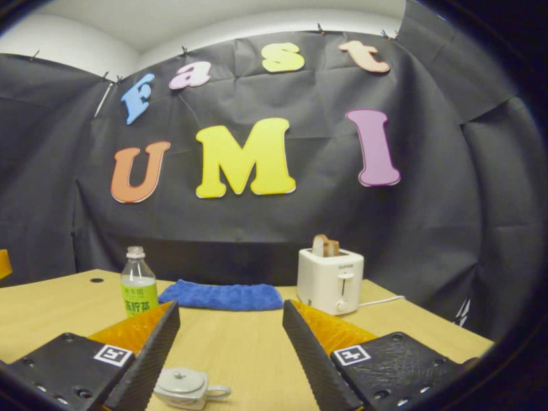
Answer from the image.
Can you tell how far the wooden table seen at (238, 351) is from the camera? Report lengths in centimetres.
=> 28.5
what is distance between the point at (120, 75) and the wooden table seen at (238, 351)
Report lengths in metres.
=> 1.914
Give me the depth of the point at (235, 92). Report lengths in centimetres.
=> 77.7
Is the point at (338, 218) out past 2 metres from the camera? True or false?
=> False.
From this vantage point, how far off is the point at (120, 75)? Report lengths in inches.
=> 38.4
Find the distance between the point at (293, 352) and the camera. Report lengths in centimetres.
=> 28.5
